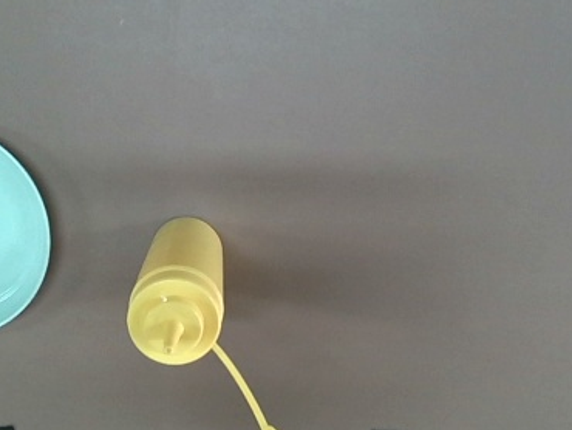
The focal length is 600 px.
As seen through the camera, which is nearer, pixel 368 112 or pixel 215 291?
pixel 215 291

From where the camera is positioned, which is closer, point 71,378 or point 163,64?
point 163,64

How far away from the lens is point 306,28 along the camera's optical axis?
507 millimetres

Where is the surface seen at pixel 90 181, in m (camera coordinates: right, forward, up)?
(-0.175, 0.523, 0.030)

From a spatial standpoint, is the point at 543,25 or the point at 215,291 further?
the point at 543,25

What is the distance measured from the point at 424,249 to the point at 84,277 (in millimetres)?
316

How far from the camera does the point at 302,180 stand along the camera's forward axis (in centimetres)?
53.7

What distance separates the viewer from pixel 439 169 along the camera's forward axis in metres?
0.54

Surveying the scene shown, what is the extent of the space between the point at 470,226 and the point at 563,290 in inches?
4.42

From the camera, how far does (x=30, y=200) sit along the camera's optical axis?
0.51 m

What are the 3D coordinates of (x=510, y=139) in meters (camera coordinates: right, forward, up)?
(0.197, 0.542, 0.066)

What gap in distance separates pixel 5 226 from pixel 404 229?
361mm

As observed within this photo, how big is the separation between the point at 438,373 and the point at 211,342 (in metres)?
0.29

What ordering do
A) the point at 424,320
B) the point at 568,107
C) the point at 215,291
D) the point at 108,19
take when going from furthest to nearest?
the point at 424,320, the point at 568,107, the point at 108,19, the point at 215,291

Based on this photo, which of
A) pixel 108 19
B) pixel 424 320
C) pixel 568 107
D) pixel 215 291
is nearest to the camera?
pixel 215 291

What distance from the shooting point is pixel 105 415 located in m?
0.58

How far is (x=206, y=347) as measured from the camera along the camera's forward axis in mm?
394

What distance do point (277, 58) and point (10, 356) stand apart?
0.38 meters

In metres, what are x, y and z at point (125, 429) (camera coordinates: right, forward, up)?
(-0.160, 0.583, -0.215)

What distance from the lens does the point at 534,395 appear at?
60.4 cm

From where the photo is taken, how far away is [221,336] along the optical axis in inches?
22.34

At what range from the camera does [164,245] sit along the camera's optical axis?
1.527ft

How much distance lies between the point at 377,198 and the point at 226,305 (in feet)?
0.56
